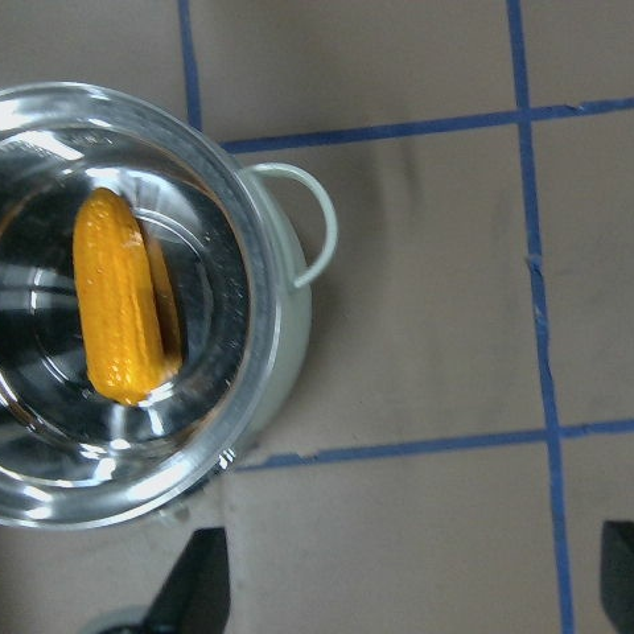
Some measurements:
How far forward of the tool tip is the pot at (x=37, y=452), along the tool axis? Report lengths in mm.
207 millimetres
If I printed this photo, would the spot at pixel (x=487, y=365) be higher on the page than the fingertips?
yes
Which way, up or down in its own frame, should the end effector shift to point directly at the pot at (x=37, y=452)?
down
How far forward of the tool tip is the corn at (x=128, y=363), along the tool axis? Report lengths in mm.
210 millimetres
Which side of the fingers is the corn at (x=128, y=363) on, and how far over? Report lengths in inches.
left 6.1 inches
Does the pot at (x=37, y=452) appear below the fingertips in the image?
no
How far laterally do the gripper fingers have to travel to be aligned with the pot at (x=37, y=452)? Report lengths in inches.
left 8.3 inches
